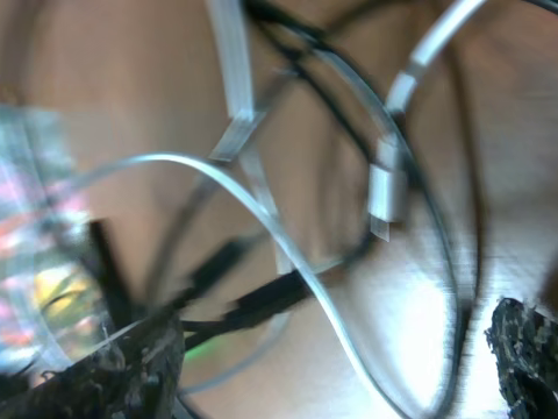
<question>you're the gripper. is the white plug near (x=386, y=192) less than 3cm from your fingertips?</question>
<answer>nope</answer>
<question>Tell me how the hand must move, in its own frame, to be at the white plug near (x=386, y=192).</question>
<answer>2.0cm to the right, 2.1cm up, 5.1cm forward</answer>
